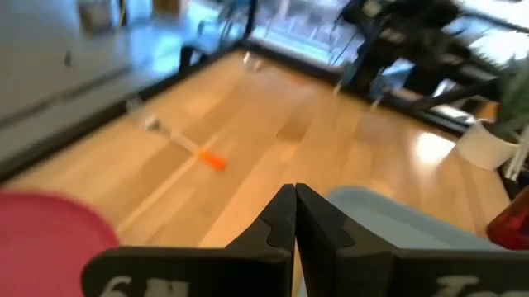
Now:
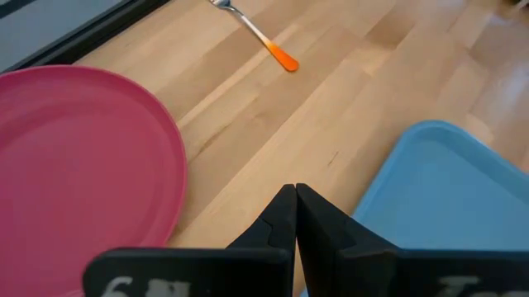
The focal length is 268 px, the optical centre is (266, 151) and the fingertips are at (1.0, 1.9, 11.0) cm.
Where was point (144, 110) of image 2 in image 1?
[80, 219]
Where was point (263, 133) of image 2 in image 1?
[203, 224]
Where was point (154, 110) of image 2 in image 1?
[87, 217]
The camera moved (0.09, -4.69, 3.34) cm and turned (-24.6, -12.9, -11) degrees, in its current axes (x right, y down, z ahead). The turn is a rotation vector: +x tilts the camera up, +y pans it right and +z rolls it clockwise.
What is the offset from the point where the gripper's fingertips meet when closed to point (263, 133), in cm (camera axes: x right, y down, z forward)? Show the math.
Match in image 1: (203, 224)
Lens distortion: small
Without the rotation = (203, 224) rotated by (24.6, 12.9, 11) degrees = (264, 100)
Disparity in y = 100 - 133 = -33 px
Pixels from centre = 100 - 151 = -51 px
Depth = (focal length * move down - pixels from centre * move ahead) / disparity = (268 * (-4.69) - (-51) * 3.34) / (-33) = (-1256.92 - (-170.34)) / (-33) = -1086.58 / (-33) = 32.9 cm
Right of the camera = (x - centre x) * depth / focal length = (263 - 266) * 32.9 / 268 = -0.4 cm
Down from the camera = (y - centre y) * depth / focal length = (133 - 151) * 32.9 / 268 = -2.2 cm
Offset = (right, down, depth) - fingertips = (-0.4, -2.2, 32.9) - (1.0, 1.9, 11.0) = (-1.4, -4.1, 21.9) cm
Between the fingers? no
